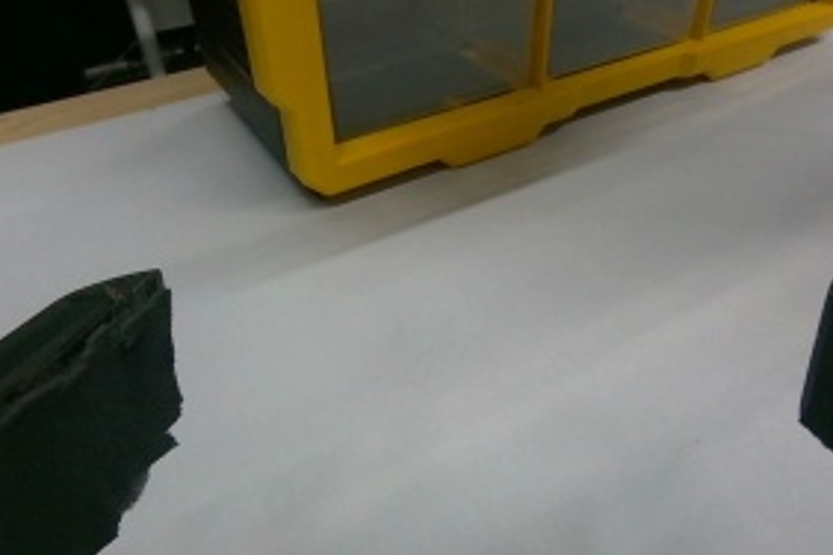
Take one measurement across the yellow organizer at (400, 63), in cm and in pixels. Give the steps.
Real size ≈ 34.0 cm
Edges: (208, 57), (769, 57)
Size in pixels = 769 - 208 = 561 px
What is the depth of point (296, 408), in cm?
21.0
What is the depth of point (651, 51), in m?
0.37
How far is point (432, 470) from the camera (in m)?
0.19
